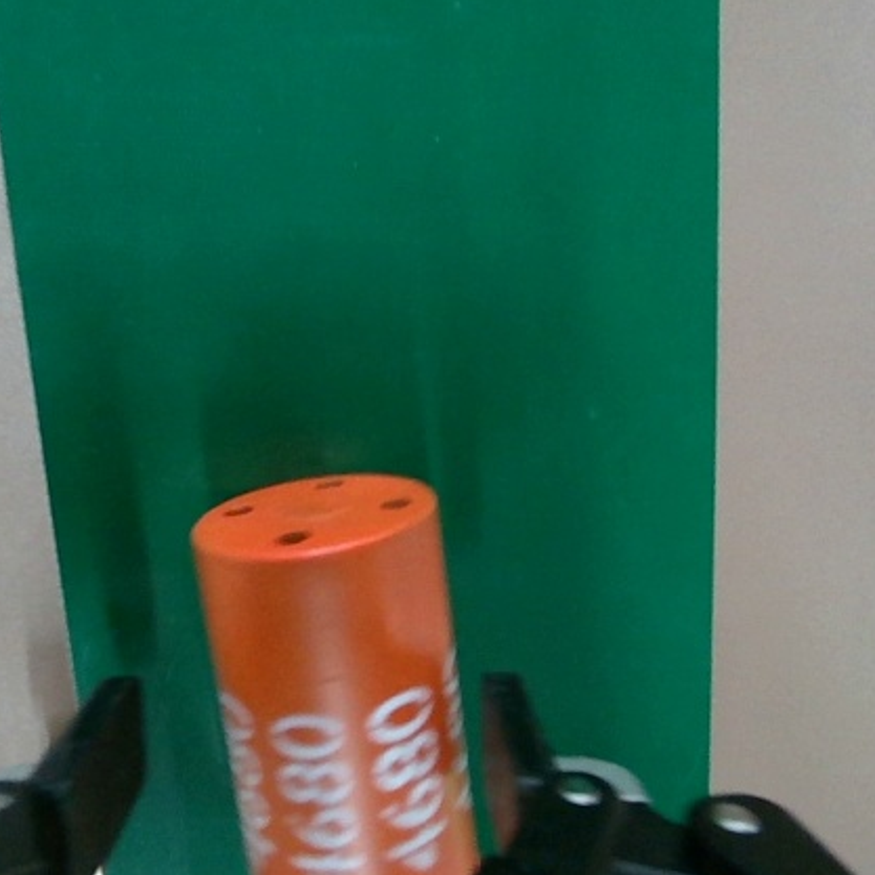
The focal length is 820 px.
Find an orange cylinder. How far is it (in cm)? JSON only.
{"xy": [324, 582], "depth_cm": 12.4}
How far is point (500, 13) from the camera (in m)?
0.163
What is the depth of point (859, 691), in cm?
30.7
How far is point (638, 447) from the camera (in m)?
0.185
